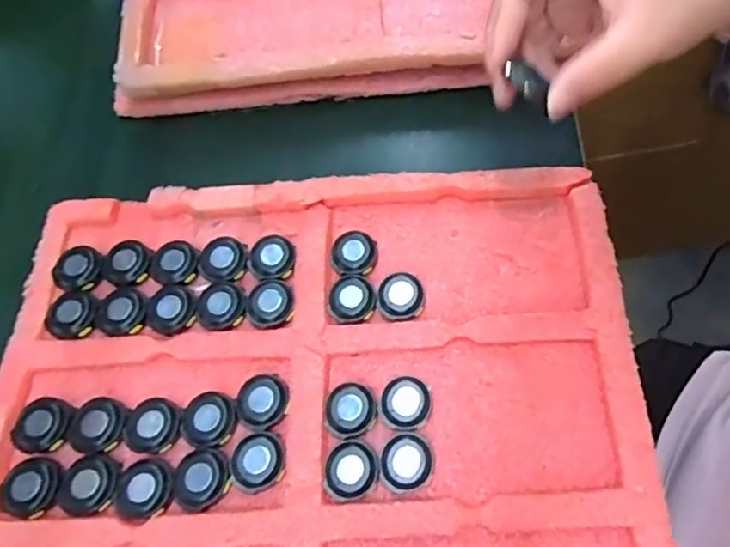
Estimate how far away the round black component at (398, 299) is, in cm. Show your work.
Endpoints: (401, 272), (401, 320)
Real size ~ 3.0 cm
Size in pixels = 320 - 272 = 48 px
Focal length ~ 580 px
Distance from the camera = focal length * real size / size in pixels = 580 * 3.0 / 48 = 36.2 cm
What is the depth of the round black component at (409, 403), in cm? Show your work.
Endpoints: (406, 376), (406, 430)
Real size ~ 3.1 cm
Size in pixels = 430 - 376 = 54 px
Distance from the camera = focal length * real size / size in pixels = 580 * 3.1 / 54 = 33.3 cm
